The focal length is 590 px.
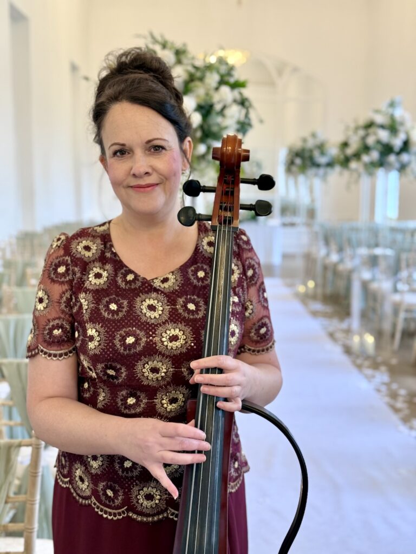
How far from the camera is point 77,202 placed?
13.2 meters

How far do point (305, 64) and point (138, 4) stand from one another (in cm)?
412

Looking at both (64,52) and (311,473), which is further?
(64,52)

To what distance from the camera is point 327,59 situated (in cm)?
1400

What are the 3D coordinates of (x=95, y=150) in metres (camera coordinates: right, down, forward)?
(-0.25, -0.29, 1.34)

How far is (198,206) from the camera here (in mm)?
5379

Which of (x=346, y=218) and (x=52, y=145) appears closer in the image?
(x=52, y=145)

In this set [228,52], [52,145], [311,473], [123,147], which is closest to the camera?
[123,147]

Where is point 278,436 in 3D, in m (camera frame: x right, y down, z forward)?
(0.41, 0.92, 3.42)

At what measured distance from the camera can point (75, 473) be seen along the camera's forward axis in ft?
3.65

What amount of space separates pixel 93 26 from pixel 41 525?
44.7ft

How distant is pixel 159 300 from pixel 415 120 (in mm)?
10325

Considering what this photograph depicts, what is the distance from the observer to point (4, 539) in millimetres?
1677

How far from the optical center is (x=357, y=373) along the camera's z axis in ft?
15.2

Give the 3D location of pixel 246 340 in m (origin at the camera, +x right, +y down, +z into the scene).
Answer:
(0.08, 0.13, 1.19)

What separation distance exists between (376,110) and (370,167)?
74 centimetres

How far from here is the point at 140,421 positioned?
2.98 ft

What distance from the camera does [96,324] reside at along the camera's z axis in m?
1.08

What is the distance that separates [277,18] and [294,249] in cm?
545

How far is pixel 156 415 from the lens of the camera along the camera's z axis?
42.4 inches

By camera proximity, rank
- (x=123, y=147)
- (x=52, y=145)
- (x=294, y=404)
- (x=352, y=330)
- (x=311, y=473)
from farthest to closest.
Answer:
(x=52, y=145)
(x=352, y=330)
(x=294, y=404)
(x=311, y=473)
(x=123, y=147)

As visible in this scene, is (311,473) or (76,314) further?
(311,473)

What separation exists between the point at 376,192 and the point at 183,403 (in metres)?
12.9
